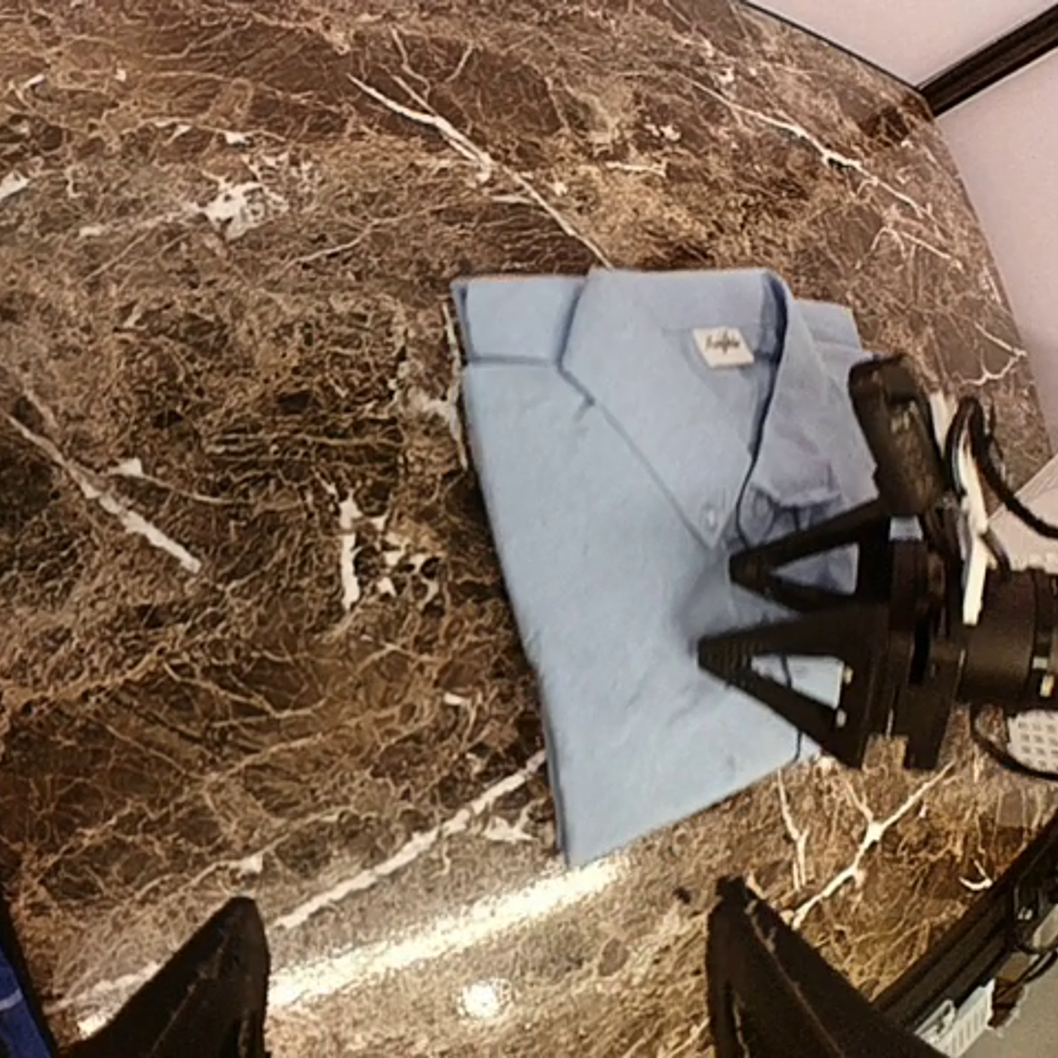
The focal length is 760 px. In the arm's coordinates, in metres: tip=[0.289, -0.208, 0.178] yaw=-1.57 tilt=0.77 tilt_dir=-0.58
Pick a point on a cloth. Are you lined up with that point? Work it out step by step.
Cloth: at (660, 419)
Going straight down, the gripper lands at: (257, 786)
Gap right in the picture ≈ 0.159 m
Gap up in the picture ≈ 0.143 m
Picture right, in the arm's axes = (cos(yaw), sin(yaw)) = (cos(-1.57), sin(-1.57)) = (0.001, -1.000)
Picture up, in the arm's axes = (-sin(yaw), cos(yaw)) = (1.000, 0.001)
Move = gap right × picture right + gap up × picture up = 0.159 × (0.001, -1.000) + 0.143 × (1.000, 0.001) = (0.143, -0.159) m
New position = tip + move = (0.289, -0.208) + (0.143, -0.159) = (0.432, -0.367) m
Length of the move = √(0.143² + (-0.159)²) = 0.214 m
Lined up (within 0.02 m)? 0.214 ≥ 0.02, so no
